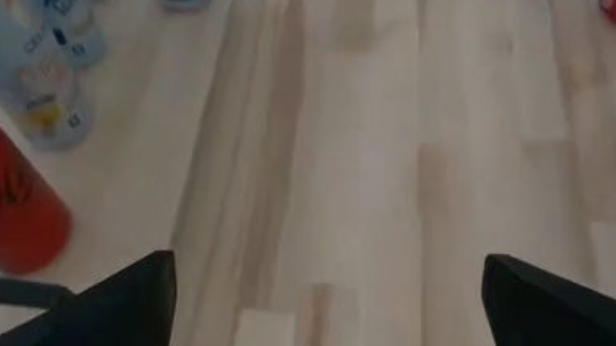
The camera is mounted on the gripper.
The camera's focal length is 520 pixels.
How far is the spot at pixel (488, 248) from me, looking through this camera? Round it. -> about 0.42 m
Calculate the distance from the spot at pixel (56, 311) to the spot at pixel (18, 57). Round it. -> about 0.30 m
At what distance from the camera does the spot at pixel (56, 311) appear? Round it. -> about 0.07 m
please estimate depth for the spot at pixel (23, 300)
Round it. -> about 0.20 m
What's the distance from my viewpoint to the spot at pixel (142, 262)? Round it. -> about 0.09 m
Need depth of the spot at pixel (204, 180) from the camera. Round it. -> about 0.44 m
